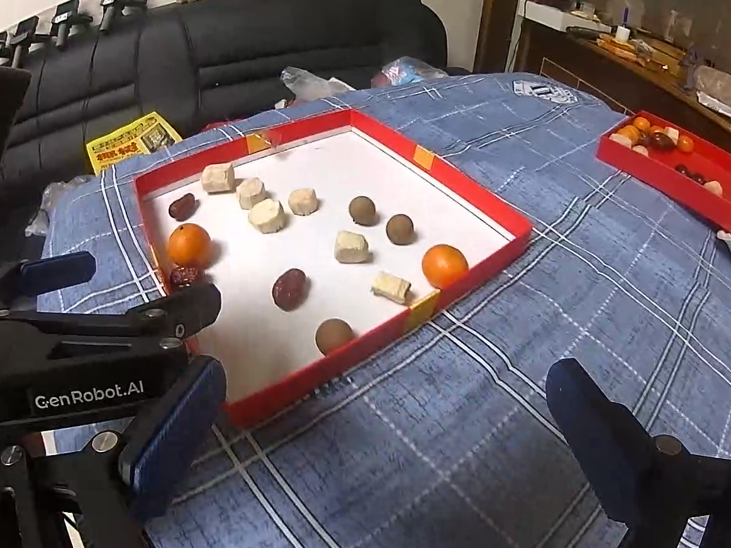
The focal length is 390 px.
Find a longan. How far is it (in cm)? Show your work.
Location: (333, 335)
Endpoints: (315, 343), (349, 325)
Span in pixels = sqrt((349 - 315)**2 + (343 - 325)**2) = 38 px
Real span ~ 2.3 cm
Depth = focal length * real span / span in pixels = 390 * 2.3 / 38 = 23.6 cm
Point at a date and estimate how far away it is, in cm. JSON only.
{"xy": [289, 290], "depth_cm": 24.6}
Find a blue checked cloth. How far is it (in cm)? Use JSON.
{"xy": [580, 300], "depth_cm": 27.8}
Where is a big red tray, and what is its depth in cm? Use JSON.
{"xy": [518, 224], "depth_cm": 30.4}
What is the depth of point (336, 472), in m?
0.179
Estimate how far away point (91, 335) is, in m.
0.102
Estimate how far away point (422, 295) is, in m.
0.268
